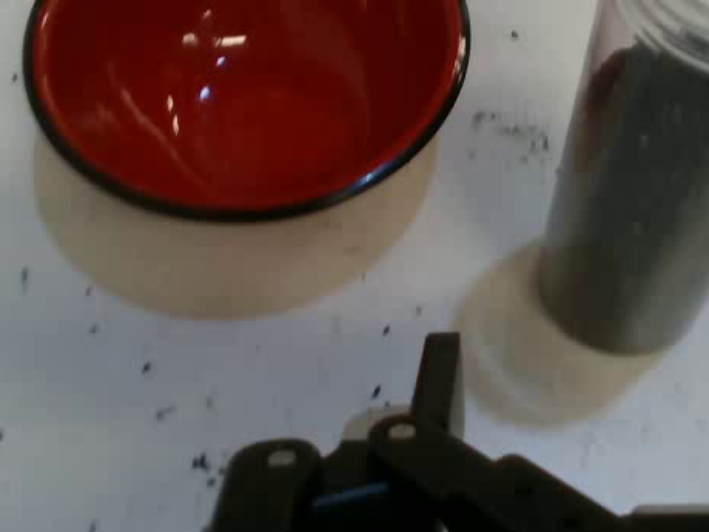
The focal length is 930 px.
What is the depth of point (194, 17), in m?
0.38
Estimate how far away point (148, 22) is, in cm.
36.8
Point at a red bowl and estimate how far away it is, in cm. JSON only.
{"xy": [248, 47], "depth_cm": 39.3}
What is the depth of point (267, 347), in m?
0.34
